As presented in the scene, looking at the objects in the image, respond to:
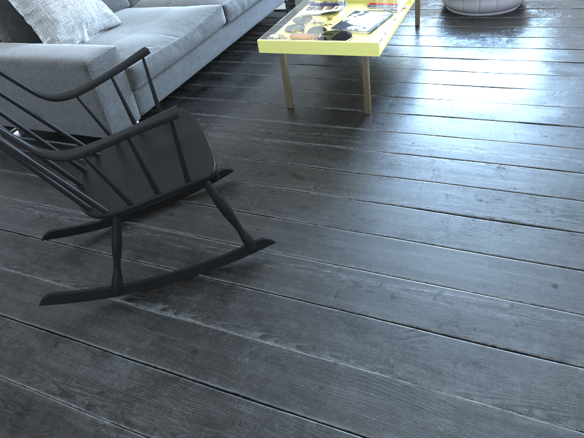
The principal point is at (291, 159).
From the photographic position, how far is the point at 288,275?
5.46ft

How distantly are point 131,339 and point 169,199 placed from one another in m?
0.66

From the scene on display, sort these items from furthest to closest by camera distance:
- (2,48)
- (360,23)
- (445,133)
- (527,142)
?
(360,23) → (2,48) → (445,133) → (527,142)

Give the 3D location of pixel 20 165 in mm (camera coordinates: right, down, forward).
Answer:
(-1366, 33, 2530)

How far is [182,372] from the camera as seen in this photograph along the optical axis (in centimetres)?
141

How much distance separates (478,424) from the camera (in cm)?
119

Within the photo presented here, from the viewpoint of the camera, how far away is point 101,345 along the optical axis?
153 cm

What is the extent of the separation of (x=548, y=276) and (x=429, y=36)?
208 centimetres

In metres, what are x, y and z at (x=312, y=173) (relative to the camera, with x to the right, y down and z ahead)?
(0.09, 0.06, 2.13)

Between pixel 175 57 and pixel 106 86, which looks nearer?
pixel 106 86

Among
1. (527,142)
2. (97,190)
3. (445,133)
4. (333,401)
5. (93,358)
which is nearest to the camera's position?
(333,401)

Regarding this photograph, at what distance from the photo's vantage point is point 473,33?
3.19m

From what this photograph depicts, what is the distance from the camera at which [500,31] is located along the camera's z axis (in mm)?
3156

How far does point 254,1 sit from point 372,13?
6.67 metres

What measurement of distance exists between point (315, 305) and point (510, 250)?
659 millimetres

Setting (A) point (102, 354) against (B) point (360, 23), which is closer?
(A) point (102, 354)

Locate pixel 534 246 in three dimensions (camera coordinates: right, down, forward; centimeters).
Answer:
(79, 28, 163)

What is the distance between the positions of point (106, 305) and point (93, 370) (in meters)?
0.24

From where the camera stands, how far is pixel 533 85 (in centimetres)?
252

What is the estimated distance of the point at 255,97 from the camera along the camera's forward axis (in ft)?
9.26

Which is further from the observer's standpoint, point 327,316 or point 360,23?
point 360,23

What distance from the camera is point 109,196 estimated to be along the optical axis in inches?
62.4

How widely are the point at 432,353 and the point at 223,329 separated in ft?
1.98
